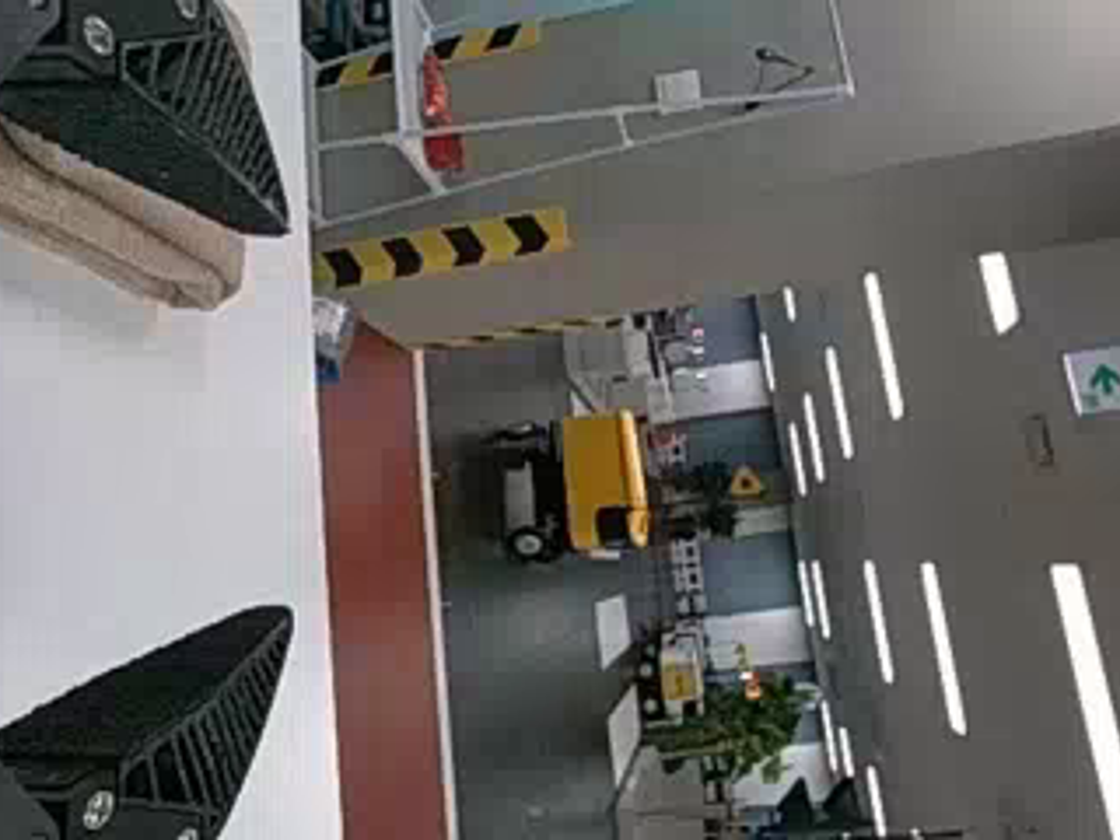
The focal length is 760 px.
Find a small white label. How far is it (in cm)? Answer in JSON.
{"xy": [1104, 372], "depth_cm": 270.3}
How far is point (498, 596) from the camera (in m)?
3.988
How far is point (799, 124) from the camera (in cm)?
206.5
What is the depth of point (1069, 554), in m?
3.551
